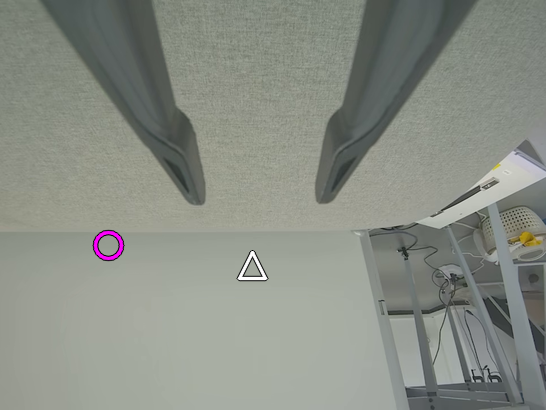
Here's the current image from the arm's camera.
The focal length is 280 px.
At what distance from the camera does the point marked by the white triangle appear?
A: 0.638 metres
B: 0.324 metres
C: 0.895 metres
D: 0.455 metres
A
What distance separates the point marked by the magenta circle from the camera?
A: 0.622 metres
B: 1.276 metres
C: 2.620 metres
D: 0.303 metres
A
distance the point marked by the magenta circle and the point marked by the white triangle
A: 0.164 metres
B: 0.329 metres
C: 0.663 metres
B
